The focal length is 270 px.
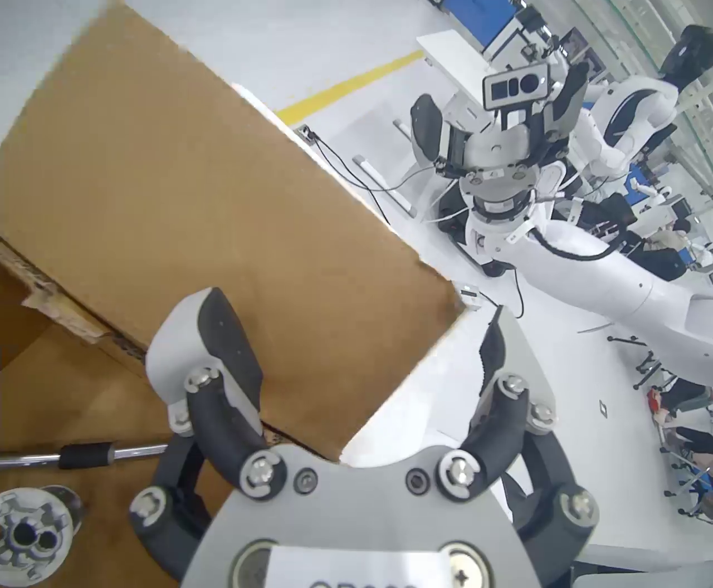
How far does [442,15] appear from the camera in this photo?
4.019 metres

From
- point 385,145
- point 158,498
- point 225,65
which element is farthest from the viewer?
point 385,145

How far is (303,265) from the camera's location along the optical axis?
0.455ft

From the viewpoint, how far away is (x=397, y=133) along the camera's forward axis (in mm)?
1950

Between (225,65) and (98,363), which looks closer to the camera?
(98,363)

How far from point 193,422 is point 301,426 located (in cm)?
8.6

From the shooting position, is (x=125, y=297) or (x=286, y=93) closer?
(x=125, y=297)

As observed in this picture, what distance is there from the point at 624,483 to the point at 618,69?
629.9 cm

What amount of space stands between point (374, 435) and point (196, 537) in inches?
12.09

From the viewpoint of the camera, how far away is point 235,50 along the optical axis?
137.4cm

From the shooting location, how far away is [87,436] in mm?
197

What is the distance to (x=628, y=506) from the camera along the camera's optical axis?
70.86 inches

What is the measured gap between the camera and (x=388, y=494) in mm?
55

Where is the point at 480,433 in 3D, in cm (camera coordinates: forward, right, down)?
(7.1, 3.2, 3.8)

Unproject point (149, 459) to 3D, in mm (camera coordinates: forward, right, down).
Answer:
(213, -181, 140)

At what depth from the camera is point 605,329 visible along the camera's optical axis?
2.688 meters

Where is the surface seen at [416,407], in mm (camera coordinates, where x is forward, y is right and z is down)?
(387, 79, 165)

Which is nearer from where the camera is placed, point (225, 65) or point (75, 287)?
point (75, 287)

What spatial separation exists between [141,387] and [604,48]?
7167mm

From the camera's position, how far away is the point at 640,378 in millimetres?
2739

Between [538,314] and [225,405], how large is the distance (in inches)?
95.60

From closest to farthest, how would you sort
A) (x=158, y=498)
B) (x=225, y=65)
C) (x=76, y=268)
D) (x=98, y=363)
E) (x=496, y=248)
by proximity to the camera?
(x=158, y=498) < (x=76, y=268) < (x=98, y=363) < (x=496, y=248) < (x=225, y=65)

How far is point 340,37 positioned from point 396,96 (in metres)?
0.646
